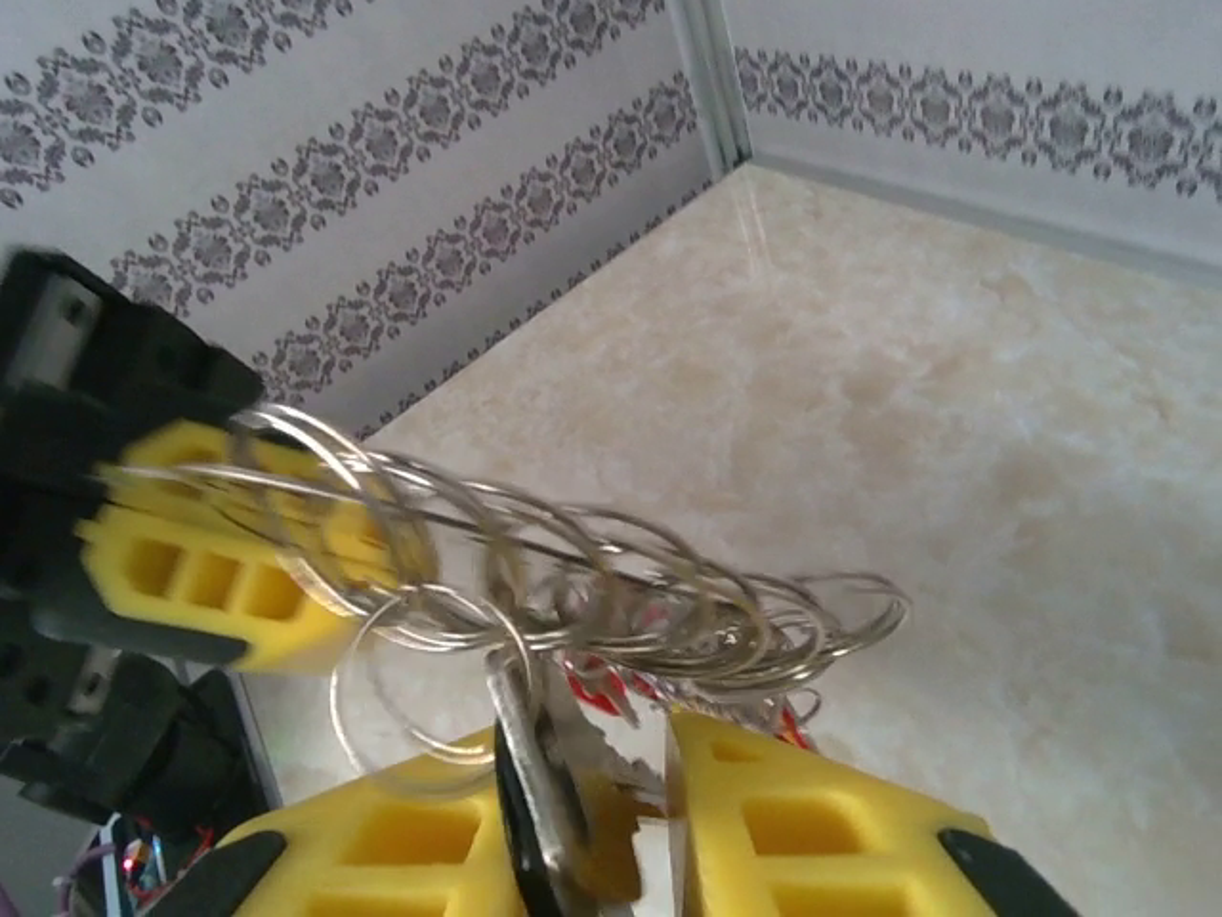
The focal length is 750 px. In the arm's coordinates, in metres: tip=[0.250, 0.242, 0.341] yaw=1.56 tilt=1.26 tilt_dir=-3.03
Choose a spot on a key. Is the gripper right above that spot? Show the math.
Key: at (545, 793)
Where the gripper would land: (616, 750)
Offset right in the image: about -0.001 m
Offset up in the image: about -0.013 m
Image right, in the arm's axes = (cos(yaw), sin(yaw)) = (cos(1.56), sin(1.56)) = (0.011, 1.000)
Image up, in the arm's axes = (-sin(yaw), cos(yaw)) = (-1.000, 0.011)
Move = offset right * image right + offset up * image up = -0.001 * (0.011, 1.000) + (-0.013) * (-1.000, 0.011) = (0.013, -0.001) m
Goal = tip + move = (0.250, 0.242) + (0.013, -0.001) = (0.263, 0.241) m
Length of the move = sqrt(0.013^2 + (-0.001)^2) = 0.013 m
Lined up (within 0.02 m)? 0.013 < 0.02, so yes
